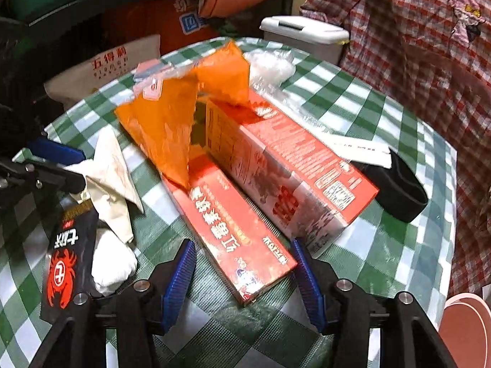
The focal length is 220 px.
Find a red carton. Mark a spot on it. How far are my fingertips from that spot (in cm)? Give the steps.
Where the fingertips would meet: pixel (244, 251), depth ≈ 12.9 cm
Red carton: pixel (251, 260), depth ≈ 10.4 cm
Forward = object depth − fingertip depth = 10.4 − 12.9 = -2.5 cm
Right of the fingertips ≈ 0.3 cm
Down from the fingertips ≈ -0.2 cm
Total distance = √(forward² + right² + down²) = √((-2.5)² + 0.3² + (-0.2)²) = 2.5 cm
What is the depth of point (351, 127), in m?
0.211
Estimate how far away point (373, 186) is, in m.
0.105
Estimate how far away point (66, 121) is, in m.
0.209
